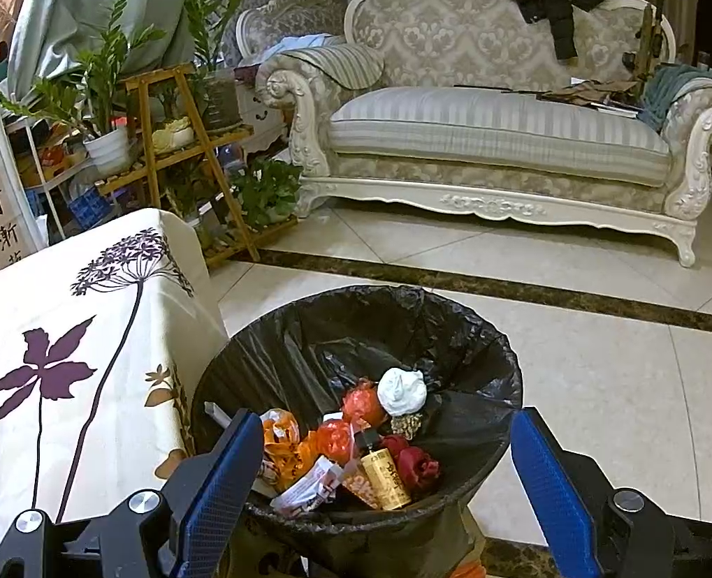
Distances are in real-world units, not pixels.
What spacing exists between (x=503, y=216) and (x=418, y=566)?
140.4 cm

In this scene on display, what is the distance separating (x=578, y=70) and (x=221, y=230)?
5.439ft

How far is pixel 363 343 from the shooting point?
463 millimetres

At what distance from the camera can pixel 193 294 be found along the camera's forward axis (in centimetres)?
42.8

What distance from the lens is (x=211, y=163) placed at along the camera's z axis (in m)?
1.318

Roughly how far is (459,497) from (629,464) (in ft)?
2.554

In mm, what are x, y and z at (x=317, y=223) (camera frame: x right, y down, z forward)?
(-160, -272, 1764)

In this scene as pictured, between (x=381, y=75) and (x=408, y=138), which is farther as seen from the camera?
(x=381, y=75)

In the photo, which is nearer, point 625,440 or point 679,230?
point 625,440

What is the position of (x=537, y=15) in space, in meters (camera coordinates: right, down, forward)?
(0.783, -1.247, 1.526)

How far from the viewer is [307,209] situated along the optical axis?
1.791 m

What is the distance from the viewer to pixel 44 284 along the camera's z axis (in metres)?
0.395

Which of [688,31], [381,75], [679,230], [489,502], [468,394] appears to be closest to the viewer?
[468,394]

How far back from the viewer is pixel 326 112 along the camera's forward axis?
5.117 ft

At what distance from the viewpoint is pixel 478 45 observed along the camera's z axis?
1702 millimetres

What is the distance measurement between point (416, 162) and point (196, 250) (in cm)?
110.6

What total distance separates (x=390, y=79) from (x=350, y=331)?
181.6cm

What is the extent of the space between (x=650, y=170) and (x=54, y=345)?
5.179ft

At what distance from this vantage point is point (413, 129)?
1.427 m

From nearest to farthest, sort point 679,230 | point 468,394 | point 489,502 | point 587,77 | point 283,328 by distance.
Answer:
point 468,394, point 283,328, point 489,502, point 679,230, point 587,77

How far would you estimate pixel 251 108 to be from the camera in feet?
7.635

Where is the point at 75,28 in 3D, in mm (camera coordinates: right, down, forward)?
(-987, -901, 1049)

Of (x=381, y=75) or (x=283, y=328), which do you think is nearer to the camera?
(x=283, y=328)
